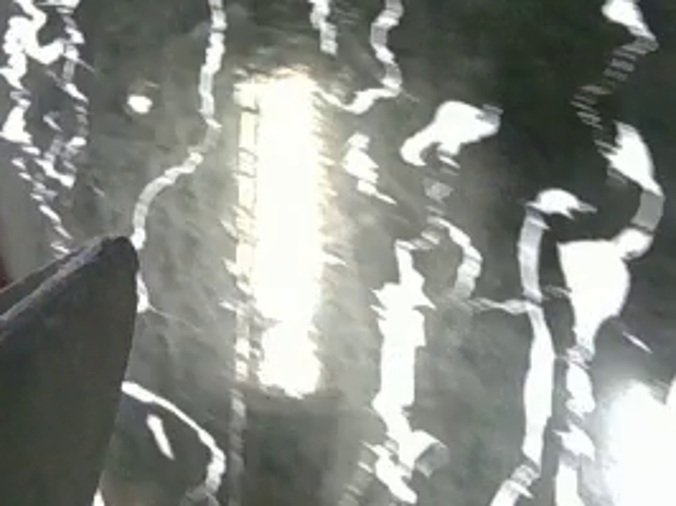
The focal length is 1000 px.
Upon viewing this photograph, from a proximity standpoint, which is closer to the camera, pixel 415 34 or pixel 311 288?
pixel 415 34

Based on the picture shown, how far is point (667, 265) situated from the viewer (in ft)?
0.748

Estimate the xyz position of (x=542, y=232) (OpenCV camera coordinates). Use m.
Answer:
(0.049, -0.005, 0.235)

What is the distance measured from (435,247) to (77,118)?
0.100 m

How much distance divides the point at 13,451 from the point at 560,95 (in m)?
0.153

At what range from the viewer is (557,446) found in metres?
0.246

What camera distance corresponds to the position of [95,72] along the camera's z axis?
0.259 m

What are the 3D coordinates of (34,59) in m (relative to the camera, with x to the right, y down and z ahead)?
(-0.079, -0.051, 0.263)

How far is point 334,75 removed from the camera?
241 millimetres

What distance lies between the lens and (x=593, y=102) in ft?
0.736

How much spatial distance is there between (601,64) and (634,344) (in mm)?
67

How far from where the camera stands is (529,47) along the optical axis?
0.225 metres

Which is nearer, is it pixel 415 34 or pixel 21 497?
pixel 21 497

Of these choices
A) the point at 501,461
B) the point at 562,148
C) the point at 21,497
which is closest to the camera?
the point at 21,497

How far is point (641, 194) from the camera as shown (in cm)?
22.6

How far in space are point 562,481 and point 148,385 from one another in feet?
0.364

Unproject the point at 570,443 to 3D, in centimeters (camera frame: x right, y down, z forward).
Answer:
(5.7, 4.6, 24.5)

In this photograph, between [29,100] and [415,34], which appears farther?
[29,100]

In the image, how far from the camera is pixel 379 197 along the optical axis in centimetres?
24.5

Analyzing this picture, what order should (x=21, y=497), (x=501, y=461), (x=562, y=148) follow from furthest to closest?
(x=501, y=461), (x=562, y=148), (x=21, y=497)

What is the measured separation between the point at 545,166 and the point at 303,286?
0.068 m

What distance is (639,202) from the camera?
22.6cm

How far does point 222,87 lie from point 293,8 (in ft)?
0.089
